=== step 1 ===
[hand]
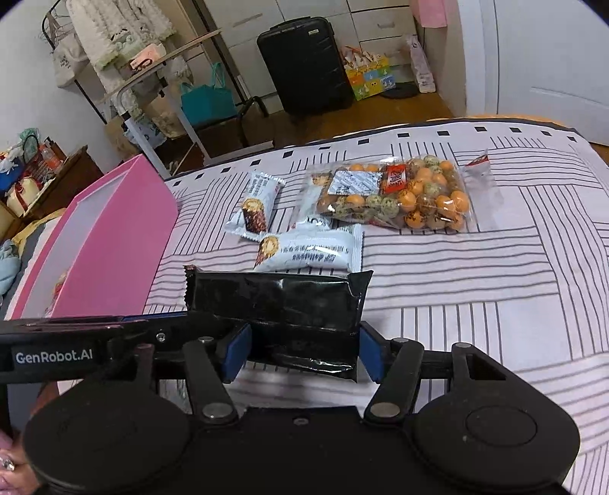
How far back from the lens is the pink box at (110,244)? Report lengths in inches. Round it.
11
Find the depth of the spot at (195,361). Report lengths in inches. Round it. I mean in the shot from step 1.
3
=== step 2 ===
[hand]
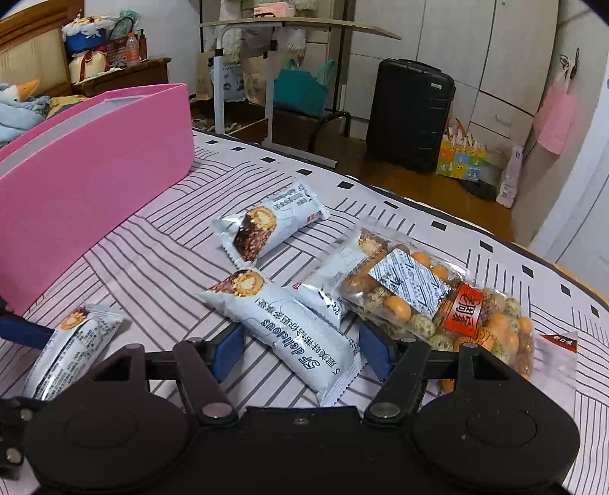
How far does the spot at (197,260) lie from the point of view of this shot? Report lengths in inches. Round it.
8
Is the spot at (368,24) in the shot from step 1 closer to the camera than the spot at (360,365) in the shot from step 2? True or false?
False
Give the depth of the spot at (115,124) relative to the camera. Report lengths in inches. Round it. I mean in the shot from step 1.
53
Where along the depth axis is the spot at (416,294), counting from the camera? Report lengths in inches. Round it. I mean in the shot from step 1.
8
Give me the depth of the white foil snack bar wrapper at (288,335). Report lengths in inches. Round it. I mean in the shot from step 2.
6
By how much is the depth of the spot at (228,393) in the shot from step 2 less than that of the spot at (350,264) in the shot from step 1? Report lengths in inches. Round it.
4
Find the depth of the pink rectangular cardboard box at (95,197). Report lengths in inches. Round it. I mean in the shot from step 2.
8
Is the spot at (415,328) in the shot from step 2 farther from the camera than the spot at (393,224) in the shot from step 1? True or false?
False
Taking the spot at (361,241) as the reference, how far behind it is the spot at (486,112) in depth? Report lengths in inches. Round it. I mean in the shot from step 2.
34
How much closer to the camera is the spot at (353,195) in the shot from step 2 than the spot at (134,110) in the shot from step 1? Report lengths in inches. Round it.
32
